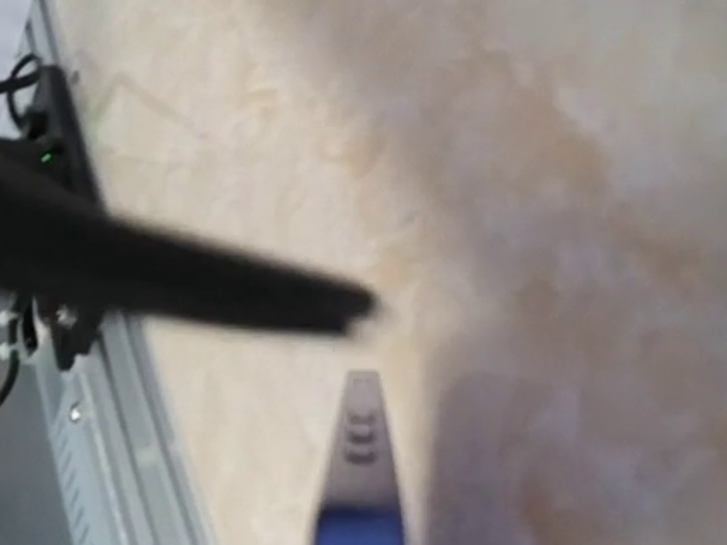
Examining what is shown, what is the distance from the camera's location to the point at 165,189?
351 millimetres

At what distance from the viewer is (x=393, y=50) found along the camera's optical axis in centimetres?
23.1

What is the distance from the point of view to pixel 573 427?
0.169m

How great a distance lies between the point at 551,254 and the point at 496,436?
1.61 inches

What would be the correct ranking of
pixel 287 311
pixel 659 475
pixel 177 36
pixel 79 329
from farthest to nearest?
pixel 79 329 > pixel 177 36 > pixel 659 475 > pixel 287 311

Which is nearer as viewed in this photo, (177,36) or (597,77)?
(597,77)

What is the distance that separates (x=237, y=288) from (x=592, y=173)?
0.112m

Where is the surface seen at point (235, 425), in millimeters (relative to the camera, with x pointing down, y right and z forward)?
(50, -42, 283)

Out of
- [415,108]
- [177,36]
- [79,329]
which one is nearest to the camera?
[415,108]

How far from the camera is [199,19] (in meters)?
0.342

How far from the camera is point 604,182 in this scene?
0.556 feet

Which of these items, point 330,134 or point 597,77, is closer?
point 597,77

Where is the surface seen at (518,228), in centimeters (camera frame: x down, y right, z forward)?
(-1.0, 3.3, 18.7)

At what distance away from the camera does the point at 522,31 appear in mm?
192

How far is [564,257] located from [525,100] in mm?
38

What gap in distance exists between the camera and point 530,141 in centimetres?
18.7

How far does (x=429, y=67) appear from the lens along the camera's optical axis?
8.57 inches

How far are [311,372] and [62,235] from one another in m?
0.176

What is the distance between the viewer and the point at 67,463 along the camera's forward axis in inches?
16.41

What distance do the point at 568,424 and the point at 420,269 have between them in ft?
0.194

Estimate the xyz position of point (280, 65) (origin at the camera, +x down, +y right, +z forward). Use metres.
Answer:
(-0.068, -0.027, 0.283)

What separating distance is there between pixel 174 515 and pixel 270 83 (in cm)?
16.2
